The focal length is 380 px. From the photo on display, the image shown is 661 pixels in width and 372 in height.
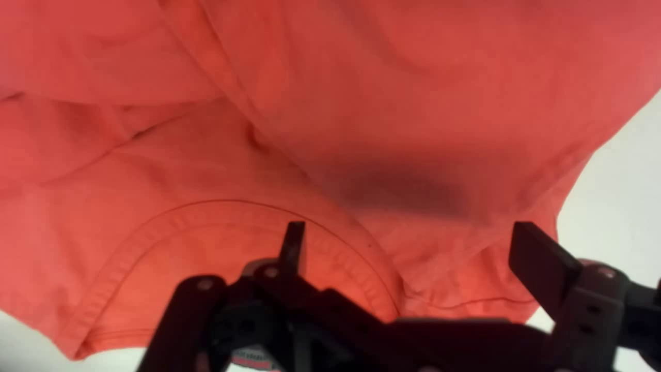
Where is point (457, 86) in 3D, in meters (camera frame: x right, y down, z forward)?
(0.055, -0.044, 0.166)

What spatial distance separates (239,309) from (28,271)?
16.5 cm

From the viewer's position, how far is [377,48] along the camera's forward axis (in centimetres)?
16.2

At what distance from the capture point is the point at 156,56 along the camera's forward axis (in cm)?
16.3

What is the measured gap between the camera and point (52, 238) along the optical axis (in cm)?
19.9

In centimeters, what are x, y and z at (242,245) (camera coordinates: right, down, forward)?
(-4.8, 3.1, 20.2)

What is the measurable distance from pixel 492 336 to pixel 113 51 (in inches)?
6.88

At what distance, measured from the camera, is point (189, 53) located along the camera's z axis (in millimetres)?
163

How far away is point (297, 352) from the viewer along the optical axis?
98 millimetres

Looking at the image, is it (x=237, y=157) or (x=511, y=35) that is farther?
(x=237, y=157)

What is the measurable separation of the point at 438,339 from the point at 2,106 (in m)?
0.219

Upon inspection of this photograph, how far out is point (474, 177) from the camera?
0.178 m

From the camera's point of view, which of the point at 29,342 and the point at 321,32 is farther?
the point at 29,342

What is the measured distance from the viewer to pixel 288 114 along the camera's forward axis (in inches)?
6.66

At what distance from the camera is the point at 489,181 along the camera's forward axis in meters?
0.178

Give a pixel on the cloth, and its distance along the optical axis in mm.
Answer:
(155,165), 193 mm

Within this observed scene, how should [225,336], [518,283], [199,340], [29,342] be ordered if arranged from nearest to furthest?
[199,340] → [225,336] → [518,283] → [29,342]

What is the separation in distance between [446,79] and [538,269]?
0.281ft
